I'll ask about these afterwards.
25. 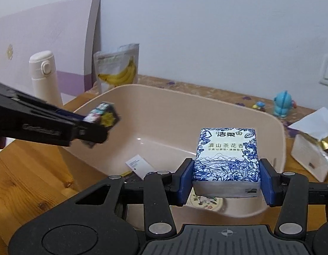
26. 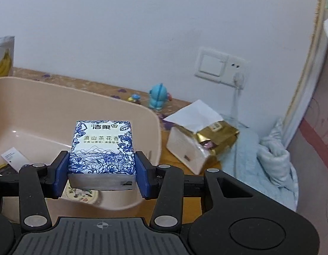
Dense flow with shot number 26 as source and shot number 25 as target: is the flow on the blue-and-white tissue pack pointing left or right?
Right
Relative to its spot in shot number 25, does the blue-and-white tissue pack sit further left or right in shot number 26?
Left
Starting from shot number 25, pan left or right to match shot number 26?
Right
